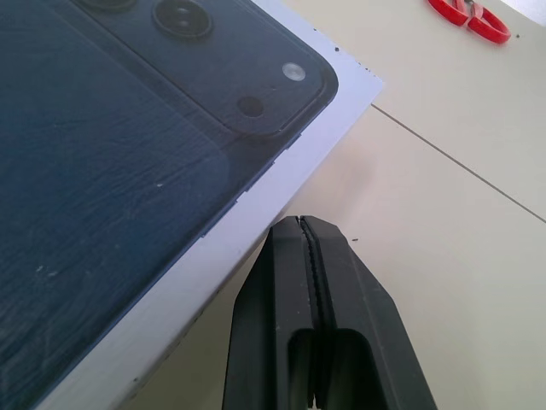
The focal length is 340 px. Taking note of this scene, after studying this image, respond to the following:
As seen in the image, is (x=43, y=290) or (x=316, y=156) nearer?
(x=43, y=290)

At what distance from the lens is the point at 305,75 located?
11.1 cm

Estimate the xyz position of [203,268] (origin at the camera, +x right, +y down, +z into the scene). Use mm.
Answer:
(-14, 14, 72)

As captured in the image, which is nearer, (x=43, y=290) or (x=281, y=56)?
(x=43, y=290)

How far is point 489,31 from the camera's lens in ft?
1.069

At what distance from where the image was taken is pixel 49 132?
3.03 inches

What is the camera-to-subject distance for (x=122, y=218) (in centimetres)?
7.3

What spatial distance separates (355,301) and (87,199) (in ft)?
0.193

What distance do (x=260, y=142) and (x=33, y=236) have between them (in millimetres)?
56

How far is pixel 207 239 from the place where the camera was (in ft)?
0.246

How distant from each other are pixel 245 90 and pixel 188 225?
4.7cm

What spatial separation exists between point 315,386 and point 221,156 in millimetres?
56

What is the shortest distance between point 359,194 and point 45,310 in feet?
0.435

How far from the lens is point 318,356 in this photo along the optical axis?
0.061 metres

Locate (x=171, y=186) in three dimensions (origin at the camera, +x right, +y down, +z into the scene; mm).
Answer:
(-23, -4, 79)

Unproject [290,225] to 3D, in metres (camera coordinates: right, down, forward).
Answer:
(0.005, 0.005, 0.084)

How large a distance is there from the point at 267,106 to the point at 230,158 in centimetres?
2.3

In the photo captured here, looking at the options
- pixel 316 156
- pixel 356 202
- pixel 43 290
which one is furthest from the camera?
pixel 356 202

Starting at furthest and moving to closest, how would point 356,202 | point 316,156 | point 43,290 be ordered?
point 356,202, point 316,156, point 43,290

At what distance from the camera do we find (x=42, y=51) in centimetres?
8.7

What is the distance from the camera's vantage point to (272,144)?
92mm

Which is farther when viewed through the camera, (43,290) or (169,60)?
(169,60)

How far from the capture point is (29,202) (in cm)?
6.8
